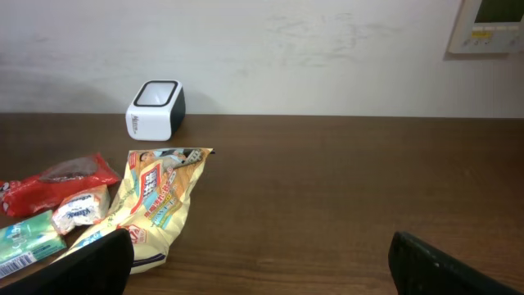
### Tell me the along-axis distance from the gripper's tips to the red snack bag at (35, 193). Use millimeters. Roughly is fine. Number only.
205

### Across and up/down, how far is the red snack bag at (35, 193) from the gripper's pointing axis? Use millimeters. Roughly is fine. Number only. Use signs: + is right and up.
-286, -122

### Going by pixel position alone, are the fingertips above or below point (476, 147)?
below

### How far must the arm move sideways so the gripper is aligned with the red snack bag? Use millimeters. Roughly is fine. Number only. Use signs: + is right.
-286

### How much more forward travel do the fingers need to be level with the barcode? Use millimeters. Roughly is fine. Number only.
125

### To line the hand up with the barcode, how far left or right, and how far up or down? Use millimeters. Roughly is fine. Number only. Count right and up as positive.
-245, -149

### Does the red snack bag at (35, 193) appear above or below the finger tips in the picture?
above

